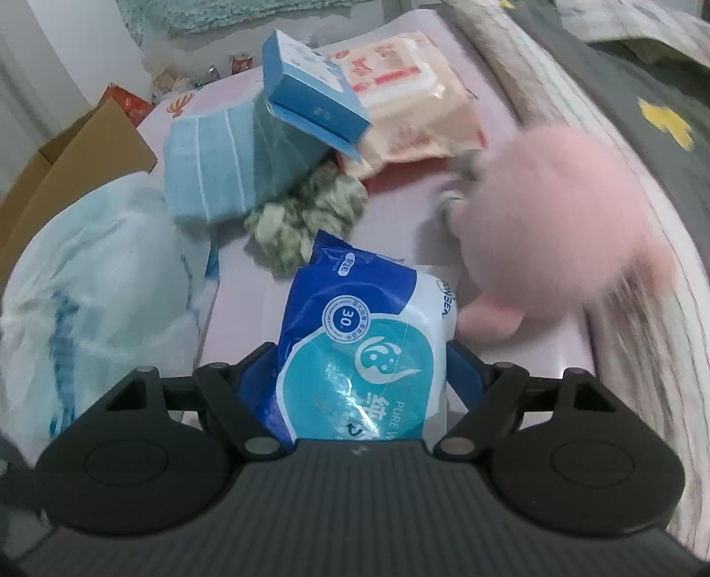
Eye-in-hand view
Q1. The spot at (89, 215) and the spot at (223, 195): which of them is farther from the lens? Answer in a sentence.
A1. Of the spot at (89, 215) and the spot at (223, 195), the more remote from the camera is the spot at (223, 195).

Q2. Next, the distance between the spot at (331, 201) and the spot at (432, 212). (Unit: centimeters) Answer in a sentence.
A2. The spot at (432, 212) lies at a distance from the spot at (331, 201) of about 7.1 cm.

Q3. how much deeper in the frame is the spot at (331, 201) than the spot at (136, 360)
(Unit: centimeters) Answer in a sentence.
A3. The additional distance from the camera to the spot at (331, 201), beyond the spot at (136, 360), is 5.3 cm.

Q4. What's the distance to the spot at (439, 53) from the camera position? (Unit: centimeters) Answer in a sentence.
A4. The spot at (439, 53) has a depth from the camera of 23.0 cm.

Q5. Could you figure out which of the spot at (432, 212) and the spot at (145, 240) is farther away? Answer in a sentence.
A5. When the spot at (432, 212) and the spot at (145, 240) are compared by camera distance, the farther is the spot at (432, 212).

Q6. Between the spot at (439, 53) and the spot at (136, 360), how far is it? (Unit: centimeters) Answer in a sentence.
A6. A string stretched from the spot at (136, 360) to the spot at (439, 53) would measure 33.0 cm.

